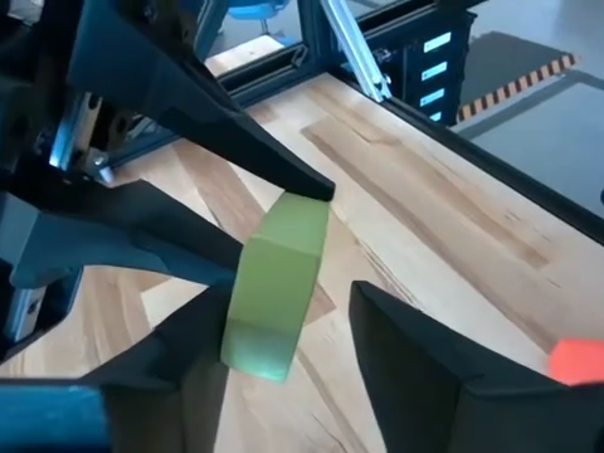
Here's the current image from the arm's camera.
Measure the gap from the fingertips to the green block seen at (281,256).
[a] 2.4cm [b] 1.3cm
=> a
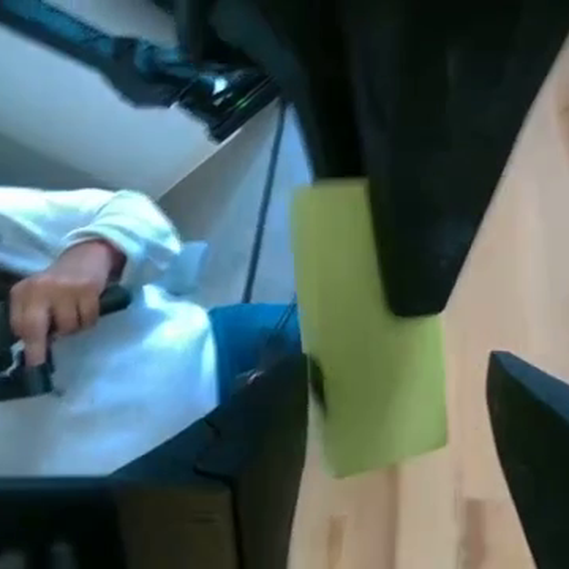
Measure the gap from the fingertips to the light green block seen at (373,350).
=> 1.2cm
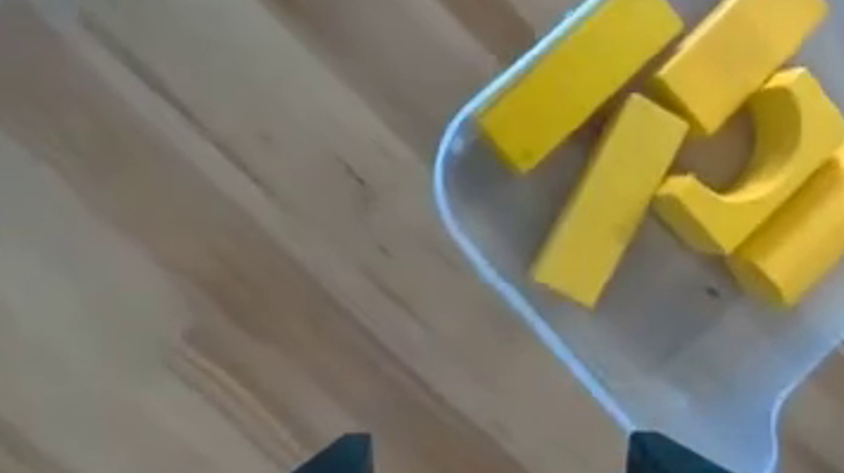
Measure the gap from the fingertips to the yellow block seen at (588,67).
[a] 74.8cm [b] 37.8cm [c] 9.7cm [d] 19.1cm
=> d
